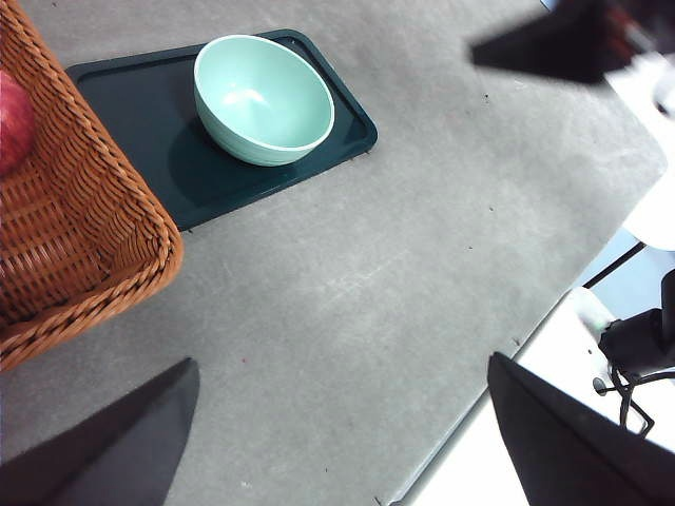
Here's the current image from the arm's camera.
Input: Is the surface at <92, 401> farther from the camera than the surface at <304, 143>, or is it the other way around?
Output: The surface at <304, 143>
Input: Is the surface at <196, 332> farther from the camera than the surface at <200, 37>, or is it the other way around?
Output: The surface at <200, 37>
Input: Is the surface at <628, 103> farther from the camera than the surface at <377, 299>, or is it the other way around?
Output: The surface at <628, 103>
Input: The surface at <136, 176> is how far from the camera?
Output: Roughly 30.7 cm
